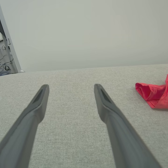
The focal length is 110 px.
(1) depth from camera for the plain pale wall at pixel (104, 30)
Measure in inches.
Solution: The camera is 23.4 in from the plain pale wall at pixel (104, 30).
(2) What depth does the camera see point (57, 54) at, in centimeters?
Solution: The camera is 66.6 cm from point (57, 54).
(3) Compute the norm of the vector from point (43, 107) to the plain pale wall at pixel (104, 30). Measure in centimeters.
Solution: Estimated: 60.7 cm.
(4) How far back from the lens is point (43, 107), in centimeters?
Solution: Somewhere near 8.2 cm.
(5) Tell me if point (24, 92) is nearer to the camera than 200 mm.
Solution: no
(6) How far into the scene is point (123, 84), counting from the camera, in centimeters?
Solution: Maybe 35.1 cm.
